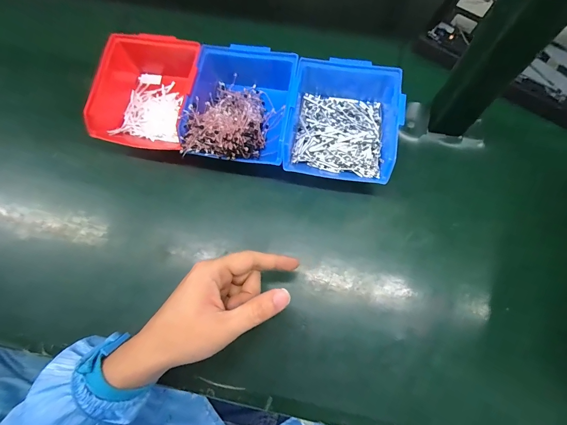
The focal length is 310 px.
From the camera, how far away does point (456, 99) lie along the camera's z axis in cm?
33.3

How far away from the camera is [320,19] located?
3.013 ft

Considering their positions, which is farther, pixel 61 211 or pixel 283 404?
pixel 61 211

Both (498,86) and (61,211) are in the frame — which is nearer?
(498,86)

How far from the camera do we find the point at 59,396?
0.25m

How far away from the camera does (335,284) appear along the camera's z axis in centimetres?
35.2

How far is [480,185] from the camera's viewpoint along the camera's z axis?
38.3cm

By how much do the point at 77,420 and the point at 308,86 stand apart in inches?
16.92

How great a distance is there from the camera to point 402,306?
348mm

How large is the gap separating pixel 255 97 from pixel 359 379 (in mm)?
365

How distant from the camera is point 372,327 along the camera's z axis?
1.124ft

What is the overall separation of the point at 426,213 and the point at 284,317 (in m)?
0.21

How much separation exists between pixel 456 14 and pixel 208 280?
0.50 meters

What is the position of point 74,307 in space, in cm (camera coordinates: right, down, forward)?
(-24.2, 11.0, 35.8)

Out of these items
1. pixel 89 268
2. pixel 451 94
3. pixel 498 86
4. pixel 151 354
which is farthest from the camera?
pixel 89 268

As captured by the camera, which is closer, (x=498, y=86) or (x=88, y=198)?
(x=498, y=86)

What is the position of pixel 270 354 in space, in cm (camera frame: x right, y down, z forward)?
(-1.4, 15.5, 33.7)

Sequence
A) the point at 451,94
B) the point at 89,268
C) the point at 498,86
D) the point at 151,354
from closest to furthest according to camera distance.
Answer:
the point at 151,354 < the point at 498,86 < the point at 451,94 < the point at 89,268

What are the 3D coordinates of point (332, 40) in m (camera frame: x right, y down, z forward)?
(0.154, -0.539, 0.967)

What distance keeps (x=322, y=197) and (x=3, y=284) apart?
405 millimetres

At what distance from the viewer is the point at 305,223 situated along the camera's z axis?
37.5 centimetres

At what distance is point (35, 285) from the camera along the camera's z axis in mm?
372

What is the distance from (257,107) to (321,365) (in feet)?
1.07
